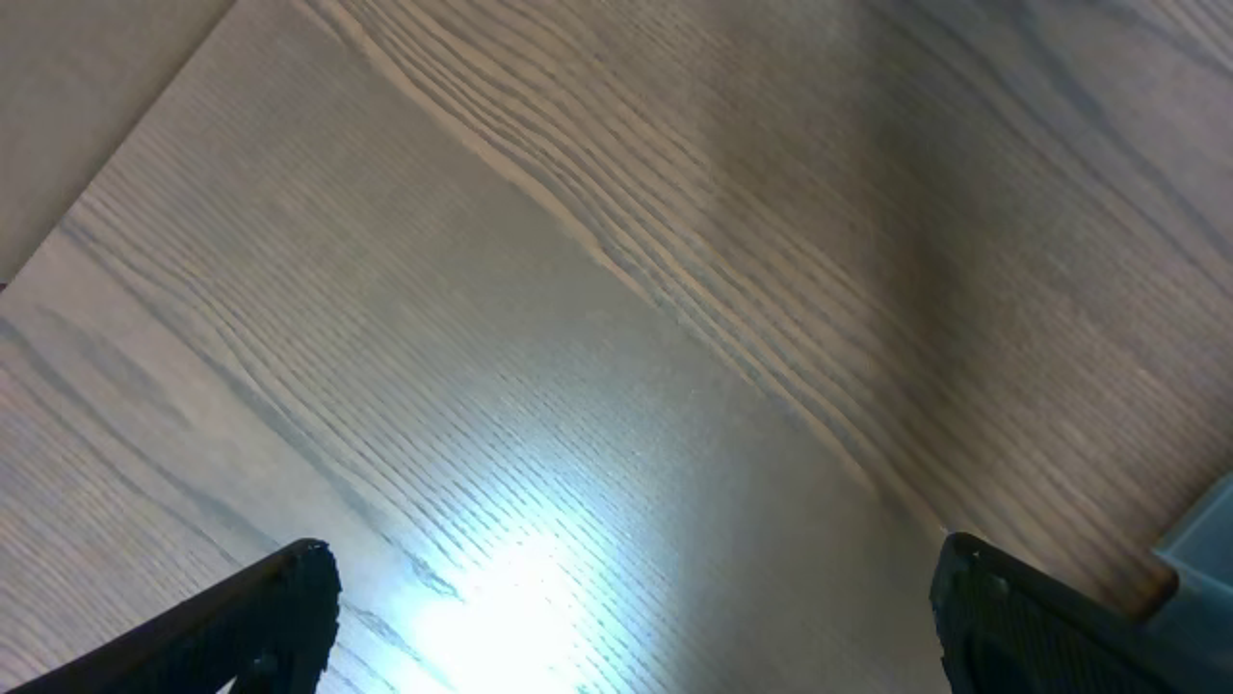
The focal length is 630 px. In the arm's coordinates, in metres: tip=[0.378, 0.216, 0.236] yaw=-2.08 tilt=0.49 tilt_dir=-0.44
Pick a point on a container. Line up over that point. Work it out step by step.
Container: at (1203, 531)
Spot straight below the gripper: (638, 424)
Offset right in the picture: about 0.290 m
Offset up in the picture: about -0.052 m
Picture right, in the arm's axes = (cos(yaw), sin(yaw)) = (cos(-2.08), sin(-2.08)) = (-0.487, -0.873)
Picture up, in the arm's axes = (-sin(yaw), cos(yaw)) = (0.873, -0.487)
Move = offset right * picture right + offset up * picture up = 0.290 * (-0.487, -0.873) + (-0.052) * (0.873, -0.487) = (-0.187, -0.228) m
New position = tip + move = (0.378, 0.216) + (-0.187, -0.228) = (0.191, -0.012) m
Distance to move = sqrt((-0.187)^2 + (-0.228)^2) = 0.295 m
Lined up to begin with (within 0.02 m)? 0.295 >= 0.02, so no
